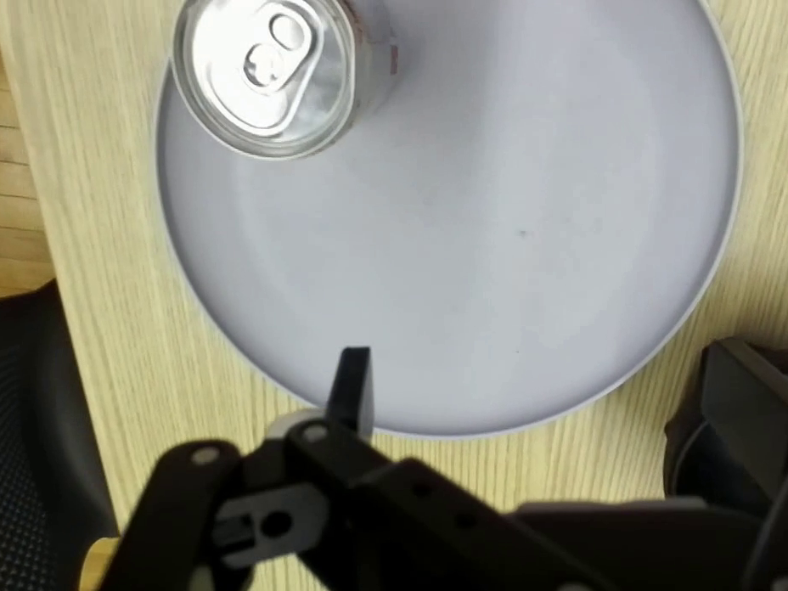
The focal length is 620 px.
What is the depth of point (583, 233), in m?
0.301
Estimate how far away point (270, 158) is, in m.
0.188
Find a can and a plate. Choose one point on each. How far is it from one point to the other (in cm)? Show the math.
Can: pixel (283, 62), depth ≈ 17.6 cm
Plate: pixel (490, 240), depth ≈ 30.5 cm
Offset across the image ≈ 8.3 cm
Depth offset = 30.5 - 17.6 = 12.9 cm
Total distance = √(offset across the image² + depth offset²) = √(8.3² + 12.9²) = 15.3 cm
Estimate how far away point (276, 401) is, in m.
0.352
